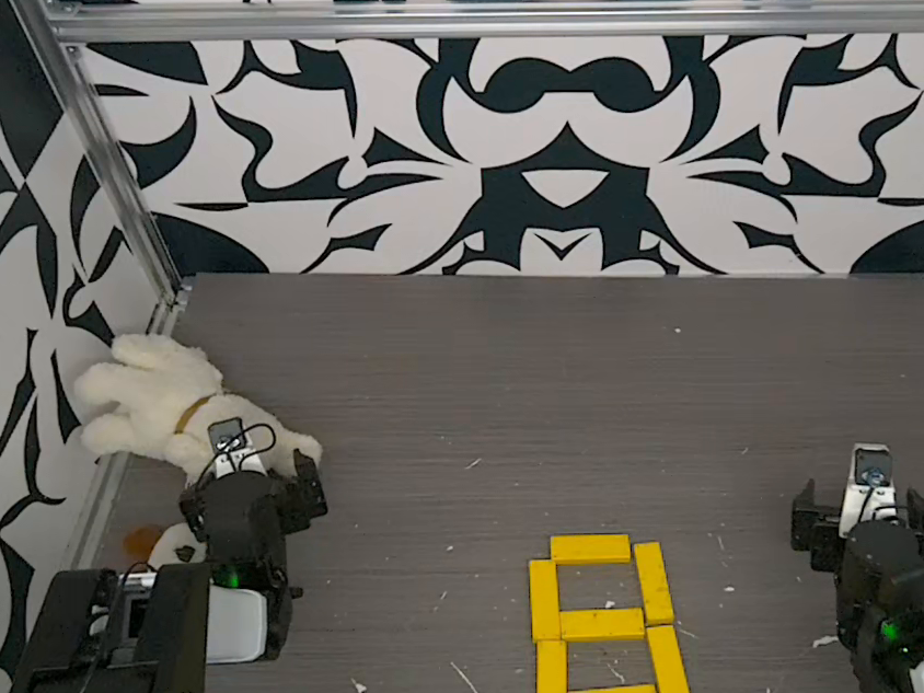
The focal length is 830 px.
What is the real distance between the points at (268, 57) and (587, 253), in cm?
51.2
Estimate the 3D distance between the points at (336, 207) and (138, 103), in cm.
27.7
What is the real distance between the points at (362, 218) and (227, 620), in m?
0.696
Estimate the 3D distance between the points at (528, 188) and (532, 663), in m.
0.627
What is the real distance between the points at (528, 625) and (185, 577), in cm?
46.1
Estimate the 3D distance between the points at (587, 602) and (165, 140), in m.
0.794
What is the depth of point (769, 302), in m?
1.232
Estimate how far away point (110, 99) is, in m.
1.033
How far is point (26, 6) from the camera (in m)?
0.911
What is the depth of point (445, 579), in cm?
94.3
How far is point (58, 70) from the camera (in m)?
0.972
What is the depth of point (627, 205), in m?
1.172
